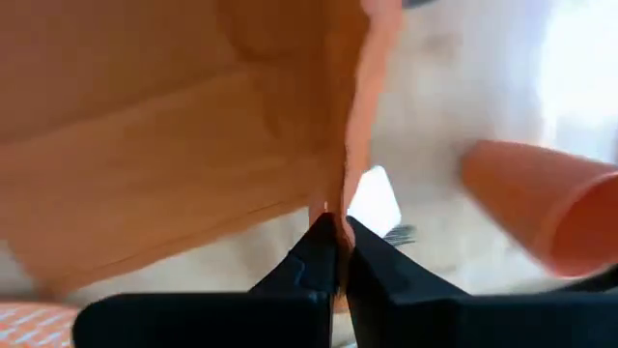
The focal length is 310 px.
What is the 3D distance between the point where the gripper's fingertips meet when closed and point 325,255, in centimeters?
3.6

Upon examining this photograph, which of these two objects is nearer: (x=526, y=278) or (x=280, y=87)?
(x=280, y=87)

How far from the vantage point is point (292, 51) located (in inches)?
8.56

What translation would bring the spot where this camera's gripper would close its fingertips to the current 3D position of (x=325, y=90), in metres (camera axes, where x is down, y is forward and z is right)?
(-0.081, 0.123, 0.002)

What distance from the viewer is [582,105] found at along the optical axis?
282 millimetres

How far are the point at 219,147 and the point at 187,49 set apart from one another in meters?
0.070

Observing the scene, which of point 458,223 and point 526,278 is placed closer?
point 458,223

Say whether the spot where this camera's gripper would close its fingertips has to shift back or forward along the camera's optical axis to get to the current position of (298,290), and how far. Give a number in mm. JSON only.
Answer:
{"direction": "back", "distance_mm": 51}

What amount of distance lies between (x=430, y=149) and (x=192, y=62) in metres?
0.201

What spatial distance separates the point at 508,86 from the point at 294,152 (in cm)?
18.8

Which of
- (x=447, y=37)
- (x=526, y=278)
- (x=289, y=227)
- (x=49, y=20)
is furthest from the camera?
(x=526, y=278)

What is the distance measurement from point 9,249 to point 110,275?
71 millimetres

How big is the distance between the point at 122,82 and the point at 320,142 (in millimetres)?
144

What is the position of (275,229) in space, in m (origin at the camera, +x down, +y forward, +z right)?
(0.047, 0.273, -0.029)

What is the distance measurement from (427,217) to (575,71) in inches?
6.98

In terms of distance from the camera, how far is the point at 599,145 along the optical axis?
303 mm

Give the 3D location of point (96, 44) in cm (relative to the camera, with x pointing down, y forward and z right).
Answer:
(-8.2, 19.5, -13.5)

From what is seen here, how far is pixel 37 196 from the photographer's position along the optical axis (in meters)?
0.224

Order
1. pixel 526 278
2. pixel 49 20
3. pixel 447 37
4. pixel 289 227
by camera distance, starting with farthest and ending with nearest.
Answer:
pixel 526 278, pixel 289 227, pixel 447 37, pixel 49 20

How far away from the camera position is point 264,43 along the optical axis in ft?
0.697

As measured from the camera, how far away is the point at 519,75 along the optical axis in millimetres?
259

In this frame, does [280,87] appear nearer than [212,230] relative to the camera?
Yes

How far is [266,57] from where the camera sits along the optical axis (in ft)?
0.708

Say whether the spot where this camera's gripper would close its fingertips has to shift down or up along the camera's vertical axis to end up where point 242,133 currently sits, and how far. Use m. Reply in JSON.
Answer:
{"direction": "up", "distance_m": 0.049}

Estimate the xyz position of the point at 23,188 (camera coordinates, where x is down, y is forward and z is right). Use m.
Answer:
(0.009, 0.220, -0.204)

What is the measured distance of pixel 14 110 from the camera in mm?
201

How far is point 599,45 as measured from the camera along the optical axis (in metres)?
0.262
